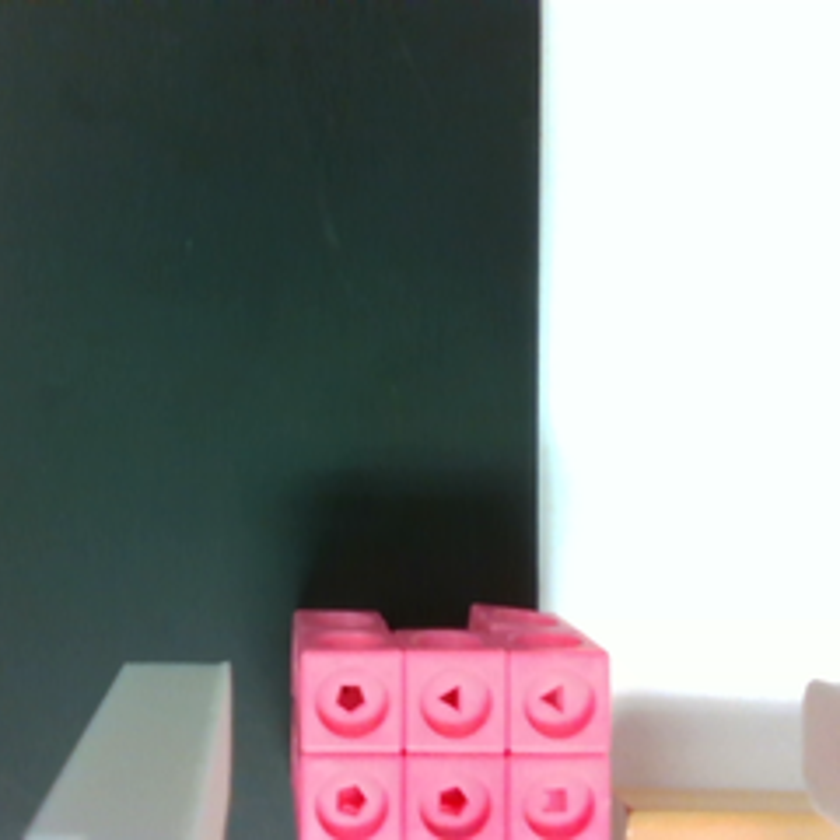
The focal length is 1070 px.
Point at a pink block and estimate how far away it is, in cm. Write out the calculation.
Position in the image: (453, 666)
Endpoints: (451, 631), (451, 750)
Size in the image = 750 − 631 = 119 px
Physical size ≈ 2.3 cm
Depth = focal length × physical size ÷ size in the image = 1070 × 2.3 ÷ 119 = 20.7 cm
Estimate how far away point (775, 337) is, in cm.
24.5
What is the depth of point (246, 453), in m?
0.242
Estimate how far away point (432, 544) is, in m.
0.243
